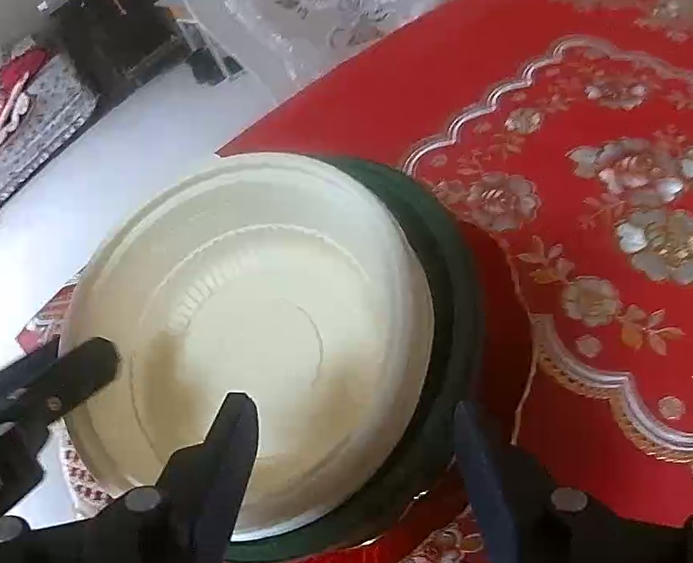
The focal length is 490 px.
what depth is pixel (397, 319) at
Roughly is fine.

~15 cm

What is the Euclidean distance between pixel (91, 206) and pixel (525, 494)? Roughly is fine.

~245 cm

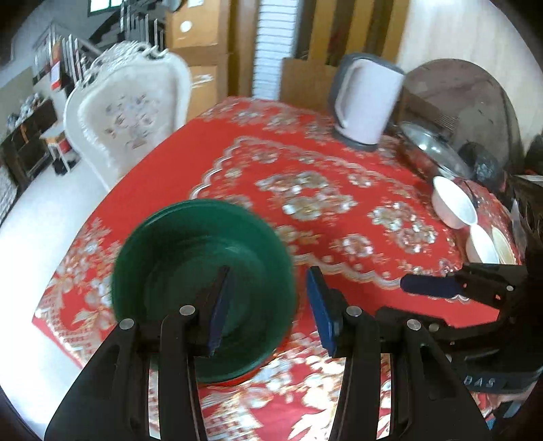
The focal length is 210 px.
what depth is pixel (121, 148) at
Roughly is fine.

~58 cm

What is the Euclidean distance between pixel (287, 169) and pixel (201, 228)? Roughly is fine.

~23 cm

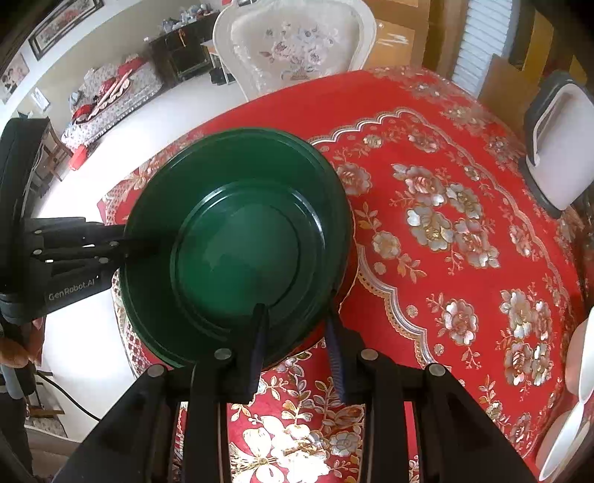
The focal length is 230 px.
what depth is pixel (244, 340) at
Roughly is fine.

~9 cm

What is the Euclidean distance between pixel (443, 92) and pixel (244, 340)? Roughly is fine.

~59 cm

